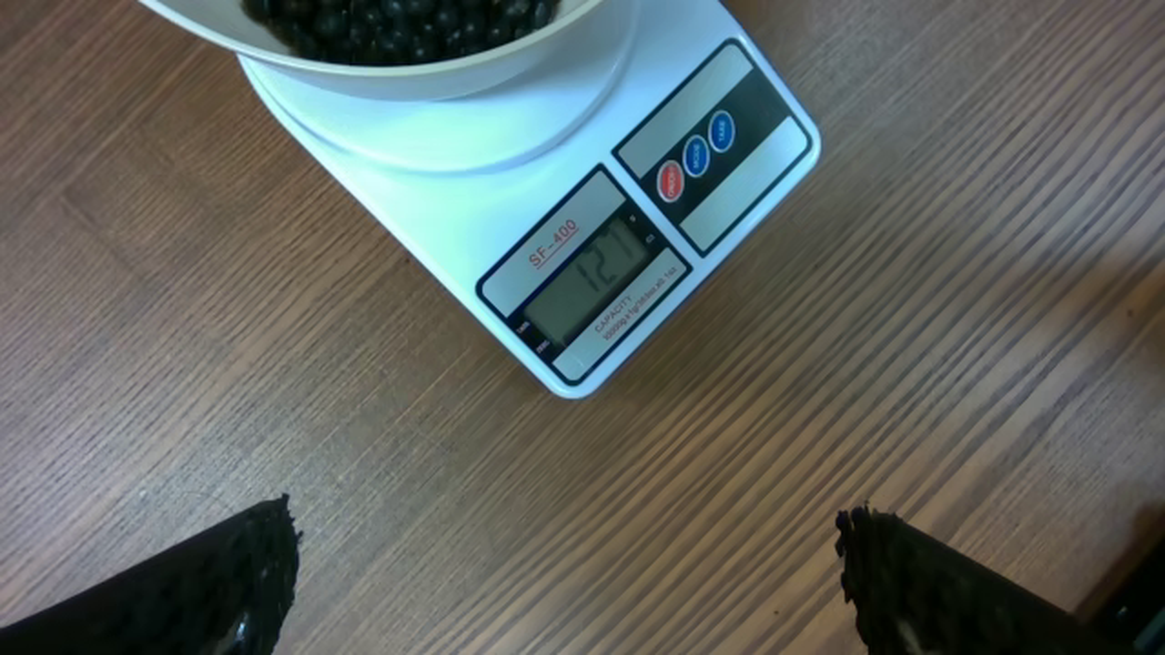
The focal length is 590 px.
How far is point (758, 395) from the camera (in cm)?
25.9
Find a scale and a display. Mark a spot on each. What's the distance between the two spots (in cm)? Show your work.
Scale: pixel (572, 188), depth: about 22.1 cm
Display: pixel (605, 264), depth: about 22.7 cm
Offset in the image plane: about 3.1 cm
Depth offset = 22.7 - 22.1 = 0.6 cm
Straight-line distance = sqrt(offset in the image plane^2 + depth offset^2) = sqrt(3.1^2 + 0.6^2) = 3.2 cm
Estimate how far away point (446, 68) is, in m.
0.135
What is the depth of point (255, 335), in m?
0.229
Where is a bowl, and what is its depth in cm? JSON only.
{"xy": [414, 79], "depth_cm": 13.6}
